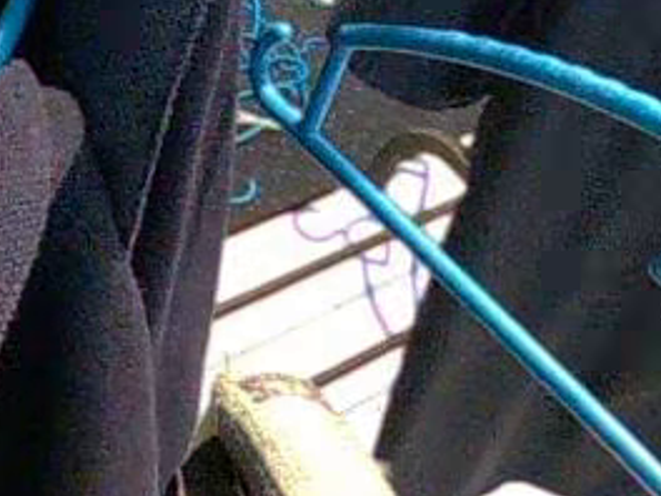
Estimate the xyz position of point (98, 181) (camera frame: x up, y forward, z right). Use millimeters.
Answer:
(10, 149, -35)

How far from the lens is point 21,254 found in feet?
0.297

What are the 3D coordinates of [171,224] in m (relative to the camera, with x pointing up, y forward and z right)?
(0.003, 0.144, -0.023)

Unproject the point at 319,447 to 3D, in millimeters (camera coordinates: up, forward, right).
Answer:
(-16, 83, -1)

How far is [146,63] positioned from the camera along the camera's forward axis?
145 millimetres

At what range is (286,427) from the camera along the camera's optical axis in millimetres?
85

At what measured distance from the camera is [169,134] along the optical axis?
13.8cm

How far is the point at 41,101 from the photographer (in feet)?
0.437

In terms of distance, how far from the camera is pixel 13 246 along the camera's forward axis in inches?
3.51

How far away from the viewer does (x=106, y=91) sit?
0.479ft

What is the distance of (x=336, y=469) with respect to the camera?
8.1cm

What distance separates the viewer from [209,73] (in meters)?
0.133
